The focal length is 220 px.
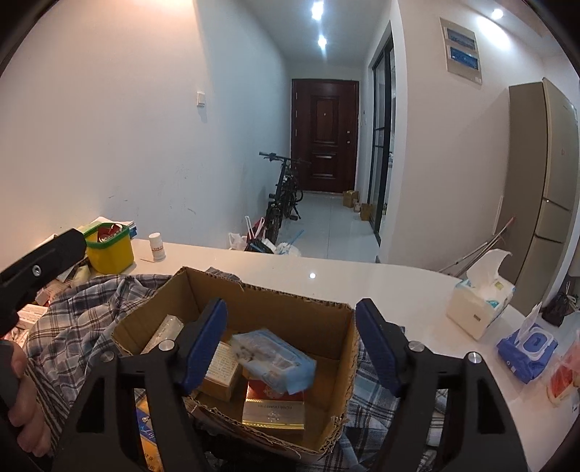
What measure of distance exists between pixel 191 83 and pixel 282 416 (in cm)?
142.3

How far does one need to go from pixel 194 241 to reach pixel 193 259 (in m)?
0.878

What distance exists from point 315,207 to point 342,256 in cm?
145.4

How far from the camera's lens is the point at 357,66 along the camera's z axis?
280.1cm

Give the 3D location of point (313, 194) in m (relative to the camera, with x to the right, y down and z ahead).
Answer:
(0.441, -0.878, 3.971)

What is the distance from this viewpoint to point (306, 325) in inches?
8.48

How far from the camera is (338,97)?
324.3cm

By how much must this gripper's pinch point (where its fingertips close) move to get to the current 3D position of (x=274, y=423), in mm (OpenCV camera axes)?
(-13, 117, 14)

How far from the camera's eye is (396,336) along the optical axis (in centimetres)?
7.8

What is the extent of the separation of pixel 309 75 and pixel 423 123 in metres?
3.039

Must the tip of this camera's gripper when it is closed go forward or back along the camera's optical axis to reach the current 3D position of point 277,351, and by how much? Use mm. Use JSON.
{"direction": "forward", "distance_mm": 48}

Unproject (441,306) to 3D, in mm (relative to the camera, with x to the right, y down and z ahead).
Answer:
(276, 116, 324)

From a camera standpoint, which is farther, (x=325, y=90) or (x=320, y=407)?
(x=325, y=90)

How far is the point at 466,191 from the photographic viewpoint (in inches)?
46.39

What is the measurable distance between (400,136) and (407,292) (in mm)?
1342

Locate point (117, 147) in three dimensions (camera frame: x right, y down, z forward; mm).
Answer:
(-658, -364, 609)

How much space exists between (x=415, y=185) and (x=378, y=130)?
4.793 feet

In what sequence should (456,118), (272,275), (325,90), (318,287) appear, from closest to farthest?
(318,287) < (272,275) < (456,118) < (325,90)

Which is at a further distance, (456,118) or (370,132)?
(370,132)

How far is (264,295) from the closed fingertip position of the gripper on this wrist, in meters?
0.092

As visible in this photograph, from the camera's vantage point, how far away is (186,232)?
1.176 m

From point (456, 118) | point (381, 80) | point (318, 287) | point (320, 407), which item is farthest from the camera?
point (381, 80)

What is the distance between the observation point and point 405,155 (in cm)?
120.7

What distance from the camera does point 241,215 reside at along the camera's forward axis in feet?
6.535

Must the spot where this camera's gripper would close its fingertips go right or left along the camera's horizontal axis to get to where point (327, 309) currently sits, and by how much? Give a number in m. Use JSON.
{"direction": "right", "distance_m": 0.035}

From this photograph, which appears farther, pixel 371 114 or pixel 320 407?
pixel 371 114

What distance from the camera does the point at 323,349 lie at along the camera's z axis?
0.227m
